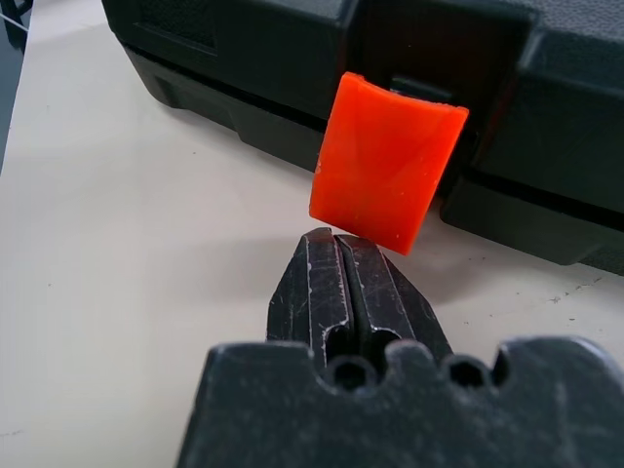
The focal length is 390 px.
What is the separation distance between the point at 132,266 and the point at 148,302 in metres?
0.01

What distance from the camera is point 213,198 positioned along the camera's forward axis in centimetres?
13.4

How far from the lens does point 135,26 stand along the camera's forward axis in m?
0.12

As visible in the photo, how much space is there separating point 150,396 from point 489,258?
0.10 m

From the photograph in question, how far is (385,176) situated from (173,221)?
79 millimetres

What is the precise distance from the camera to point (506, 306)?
109 millimetres

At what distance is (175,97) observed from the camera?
0.496 feet

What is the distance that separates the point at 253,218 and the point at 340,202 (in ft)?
0.15

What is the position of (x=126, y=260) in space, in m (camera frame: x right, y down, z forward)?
(-0.059, 0.010, 0.122)

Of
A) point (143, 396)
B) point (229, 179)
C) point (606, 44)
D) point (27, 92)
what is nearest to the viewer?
point (606, 44)

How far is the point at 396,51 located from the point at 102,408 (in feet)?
0.39

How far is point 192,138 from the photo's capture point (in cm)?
15.1

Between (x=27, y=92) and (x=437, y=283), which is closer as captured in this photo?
(x=437, y=283)

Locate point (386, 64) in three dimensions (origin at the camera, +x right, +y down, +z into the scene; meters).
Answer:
(0.019, -0.042, 0.098)

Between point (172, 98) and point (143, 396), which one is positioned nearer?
point (143, 396)

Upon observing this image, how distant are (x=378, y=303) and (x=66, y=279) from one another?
103 mm

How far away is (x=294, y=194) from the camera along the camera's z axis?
0.13 meters

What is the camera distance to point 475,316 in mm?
108

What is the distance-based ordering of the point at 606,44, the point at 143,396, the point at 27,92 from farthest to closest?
the point at 27,92
the point at 143,396
the point at 606,44

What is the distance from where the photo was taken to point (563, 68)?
0.247 feet

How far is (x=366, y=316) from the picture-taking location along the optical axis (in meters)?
0.07

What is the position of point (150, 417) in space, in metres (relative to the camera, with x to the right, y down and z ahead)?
(-0.042, 0.049, 0.098)

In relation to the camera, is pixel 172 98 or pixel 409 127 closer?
pixel 409 127
